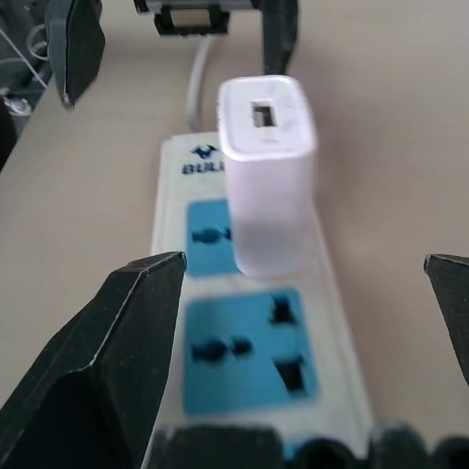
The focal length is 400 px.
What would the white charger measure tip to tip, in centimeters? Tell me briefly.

Around 6.7 centimetres long.

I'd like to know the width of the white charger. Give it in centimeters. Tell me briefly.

The white charger: about 2.6 centimetres.

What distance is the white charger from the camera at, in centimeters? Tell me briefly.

Looks like 11.9 centimetres.

